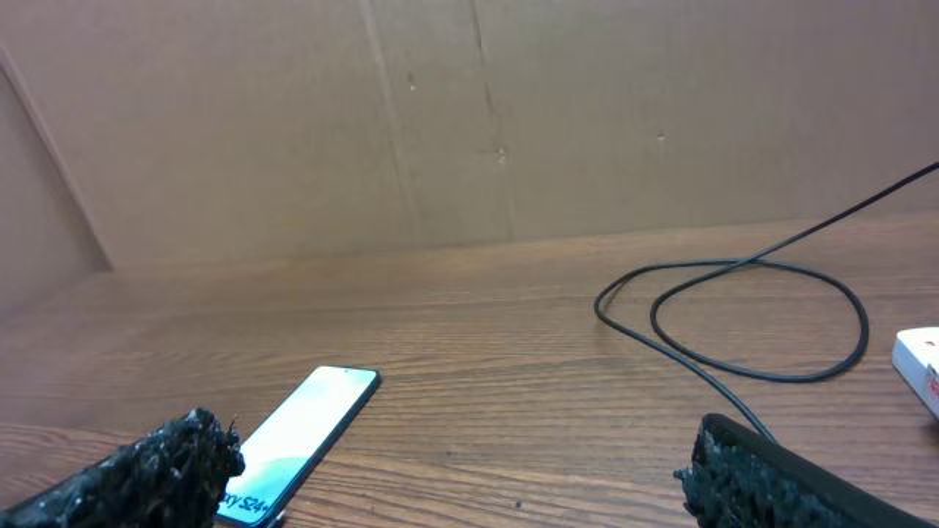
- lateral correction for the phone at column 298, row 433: Left
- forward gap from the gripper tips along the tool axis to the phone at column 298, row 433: 212 millimeters
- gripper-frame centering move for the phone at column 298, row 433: Left by 133 millimeters and down by 208 millimeters
